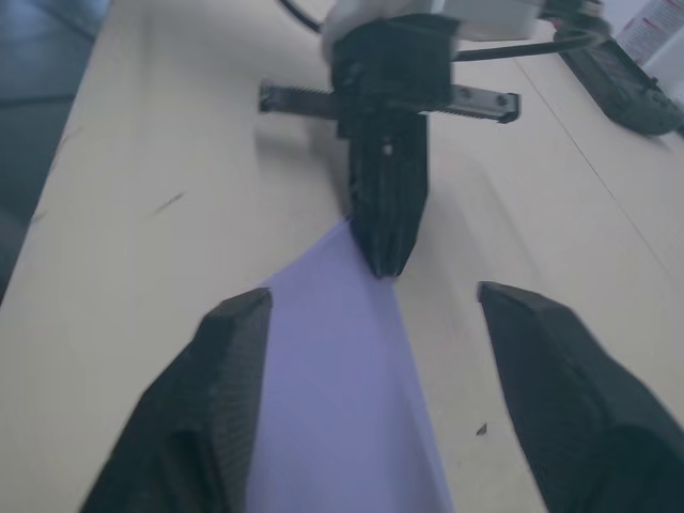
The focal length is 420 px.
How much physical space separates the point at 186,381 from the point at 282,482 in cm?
7.7

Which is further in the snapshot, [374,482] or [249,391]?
[374,482]

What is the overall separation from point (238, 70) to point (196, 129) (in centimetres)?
5.9

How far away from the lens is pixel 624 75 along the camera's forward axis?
543mm

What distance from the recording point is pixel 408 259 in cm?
20.1

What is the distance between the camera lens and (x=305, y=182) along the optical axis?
19.9cm

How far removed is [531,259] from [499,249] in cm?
2.7

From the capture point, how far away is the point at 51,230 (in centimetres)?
13.3

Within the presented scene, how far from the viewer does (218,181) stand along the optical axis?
0.176 m

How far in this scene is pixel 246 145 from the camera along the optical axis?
0.195 metres

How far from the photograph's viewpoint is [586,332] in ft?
0.228

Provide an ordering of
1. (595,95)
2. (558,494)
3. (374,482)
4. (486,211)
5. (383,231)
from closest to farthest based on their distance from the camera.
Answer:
(558,494) < (374,482) < (383,231) < (486,211) < (595,95)

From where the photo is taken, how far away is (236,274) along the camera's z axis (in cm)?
15.5

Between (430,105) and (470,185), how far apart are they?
0.105 metres

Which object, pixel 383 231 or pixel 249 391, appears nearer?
pixel 249 391

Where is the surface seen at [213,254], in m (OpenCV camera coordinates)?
(-0.048, 0.001, 0.156)

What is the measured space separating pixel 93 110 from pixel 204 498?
16.3 centimetres

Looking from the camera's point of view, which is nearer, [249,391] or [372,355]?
[249,391]

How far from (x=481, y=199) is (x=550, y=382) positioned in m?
0.209

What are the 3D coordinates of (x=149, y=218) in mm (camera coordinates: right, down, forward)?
(-71, -13, 152)

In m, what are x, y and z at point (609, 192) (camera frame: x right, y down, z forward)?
(0.240, -0.054, 0.372)

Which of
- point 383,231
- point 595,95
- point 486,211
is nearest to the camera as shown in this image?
point 383,231

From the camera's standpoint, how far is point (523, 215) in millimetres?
277
